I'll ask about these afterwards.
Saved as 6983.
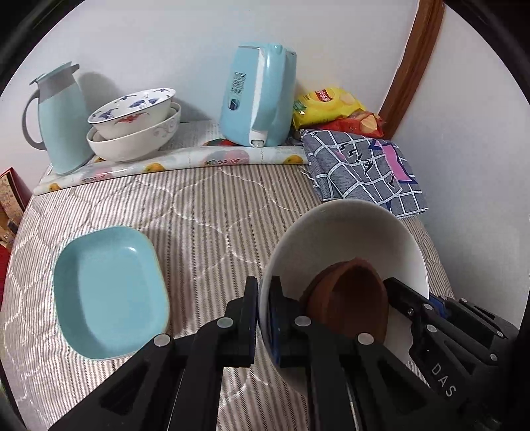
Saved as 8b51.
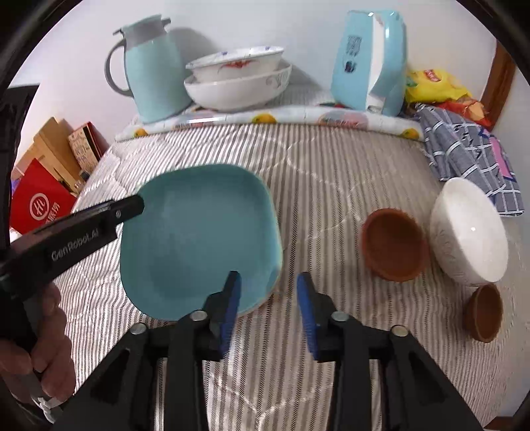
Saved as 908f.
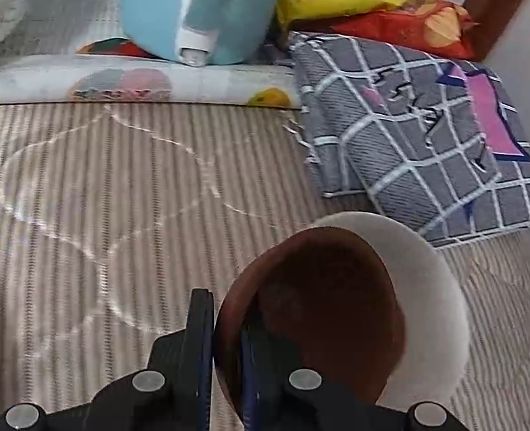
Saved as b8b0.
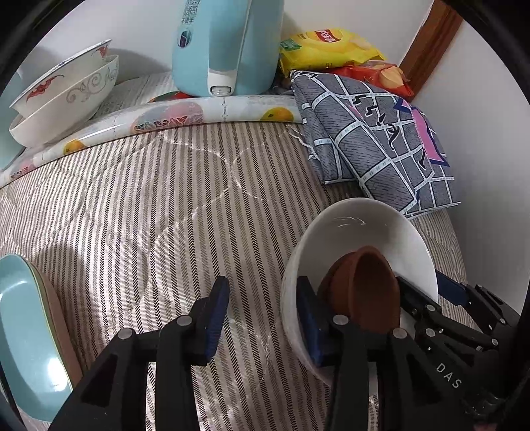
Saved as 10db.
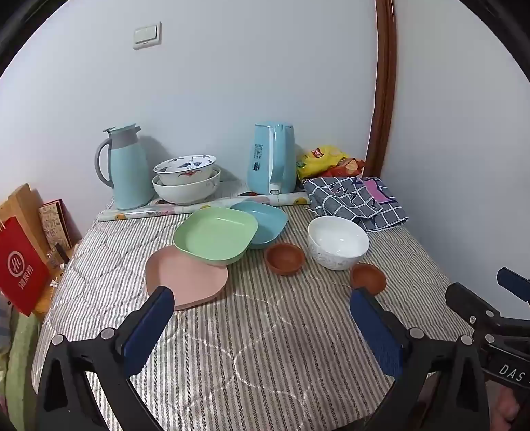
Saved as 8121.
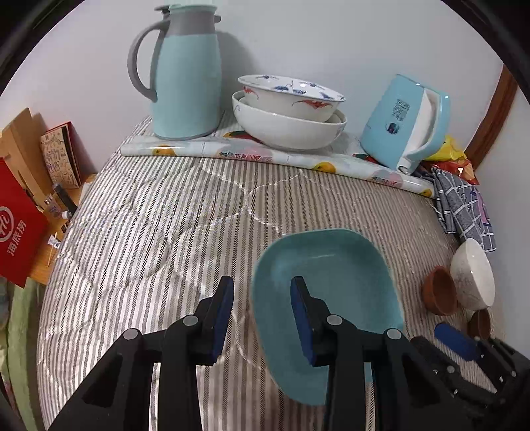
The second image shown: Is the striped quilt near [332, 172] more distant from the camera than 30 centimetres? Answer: nope
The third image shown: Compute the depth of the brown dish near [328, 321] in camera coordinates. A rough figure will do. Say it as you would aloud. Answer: fourteen centimetres
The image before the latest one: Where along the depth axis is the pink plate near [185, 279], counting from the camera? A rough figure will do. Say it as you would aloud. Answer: thirty-four centimetres
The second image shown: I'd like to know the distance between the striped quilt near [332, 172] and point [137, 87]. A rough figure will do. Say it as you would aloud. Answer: forty centimetres
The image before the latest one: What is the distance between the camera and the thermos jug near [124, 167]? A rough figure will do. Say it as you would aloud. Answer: forty-seven centimetres
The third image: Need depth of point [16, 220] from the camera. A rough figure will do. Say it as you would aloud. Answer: twenty-two centimetres
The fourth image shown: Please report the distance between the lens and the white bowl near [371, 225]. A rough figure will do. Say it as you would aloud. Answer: thirteen centimetres
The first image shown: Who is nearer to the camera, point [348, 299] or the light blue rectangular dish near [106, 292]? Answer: point [348, 299]
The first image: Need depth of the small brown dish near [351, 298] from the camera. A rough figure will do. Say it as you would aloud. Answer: thirteen centimetres
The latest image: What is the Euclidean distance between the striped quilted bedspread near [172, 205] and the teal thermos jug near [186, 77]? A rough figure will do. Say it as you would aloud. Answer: twenty centimetres
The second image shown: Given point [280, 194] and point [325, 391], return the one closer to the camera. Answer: point [325, 391]
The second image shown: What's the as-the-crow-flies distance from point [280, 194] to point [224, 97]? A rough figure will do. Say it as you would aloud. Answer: eighteen centimetres
